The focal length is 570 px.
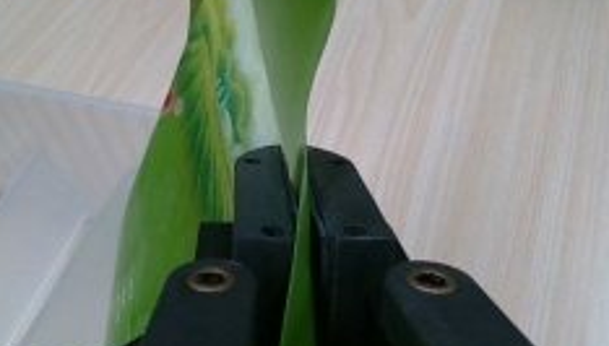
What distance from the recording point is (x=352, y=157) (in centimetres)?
32.6

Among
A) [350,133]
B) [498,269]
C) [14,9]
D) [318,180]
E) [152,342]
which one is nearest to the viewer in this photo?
[152,342]

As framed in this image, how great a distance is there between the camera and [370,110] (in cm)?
34.6

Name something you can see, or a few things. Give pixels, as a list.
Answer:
- green bag (251,66)

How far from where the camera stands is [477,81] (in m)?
0.353

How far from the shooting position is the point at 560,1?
0.390 m

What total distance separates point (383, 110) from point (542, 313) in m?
0.143

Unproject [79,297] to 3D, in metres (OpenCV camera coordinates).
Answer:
(-0.118, 0.066, 0.284)

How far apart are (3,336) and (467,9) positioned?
13.68 inches

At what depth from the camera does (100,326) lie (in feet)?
0.900

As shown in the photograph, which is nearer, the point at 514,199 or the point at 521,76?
the point at 514,199

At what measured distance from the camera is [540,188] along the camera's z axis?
0.305m

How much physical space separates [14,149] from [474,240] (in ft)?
0.805

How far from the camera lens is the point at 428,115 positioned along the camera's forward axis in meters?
0.341

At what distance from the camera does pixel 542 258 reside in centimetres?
28.1

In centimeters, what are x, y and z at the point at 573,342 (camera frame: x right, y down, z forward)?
(11.8, 7.5, 25.7)

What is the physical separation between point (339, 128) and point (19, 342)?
21.1 cm

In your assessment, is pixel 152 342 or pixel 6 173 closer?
pixel 152 342
